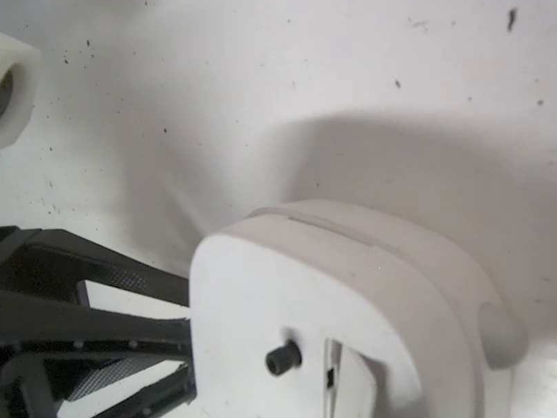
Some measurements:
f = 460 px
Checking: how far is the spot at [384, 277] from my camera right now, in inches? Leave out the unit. 3.9
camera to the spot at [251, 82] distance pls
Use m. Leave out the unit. 0.161
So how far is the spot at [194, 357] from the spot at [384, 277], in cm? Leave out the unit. 8.2
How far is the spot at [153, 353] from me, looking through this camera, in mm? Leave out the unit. 161
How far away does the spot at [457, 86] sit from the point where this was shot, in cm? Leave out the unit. 10.7
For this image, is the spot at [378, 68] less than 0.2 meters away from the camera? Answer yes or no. yes
